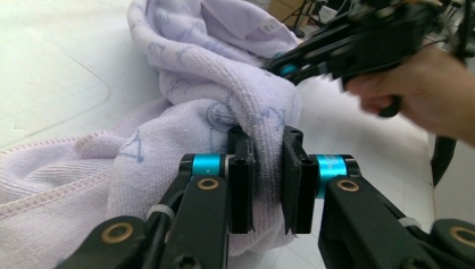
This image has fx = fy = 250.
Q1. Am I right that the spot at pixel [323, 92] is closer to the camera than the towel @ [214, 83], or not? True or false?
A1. false

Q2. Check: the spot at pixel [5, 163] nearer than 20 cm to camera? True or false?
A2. true

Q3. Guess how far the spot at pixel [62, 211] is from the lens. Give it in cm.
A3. 11.3 cm

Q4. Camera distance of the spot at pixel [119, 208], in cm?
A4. 9.2 cm

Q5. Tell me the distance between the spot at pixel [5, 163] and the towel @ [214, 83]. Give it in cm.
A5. 11.5 cm

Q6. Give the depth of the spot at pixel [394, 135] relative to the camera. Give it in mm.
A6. 295 mm

